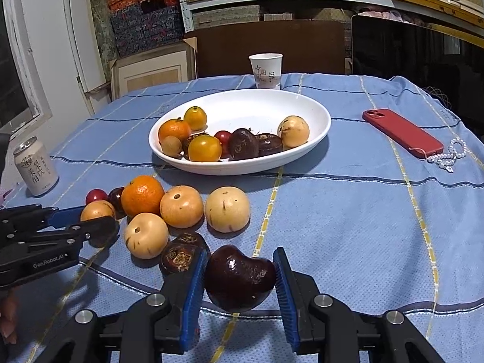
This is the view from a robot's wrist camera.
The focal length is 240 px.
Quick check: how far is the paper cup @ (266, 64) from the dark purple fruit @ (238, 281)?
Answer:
0.473 m
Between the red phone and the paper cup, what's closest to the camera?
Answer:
The red phone
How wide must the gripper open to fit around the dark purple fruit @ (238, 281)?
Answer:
0.030 m
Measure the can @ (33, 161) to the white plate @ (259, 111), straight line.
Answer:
0.396 m
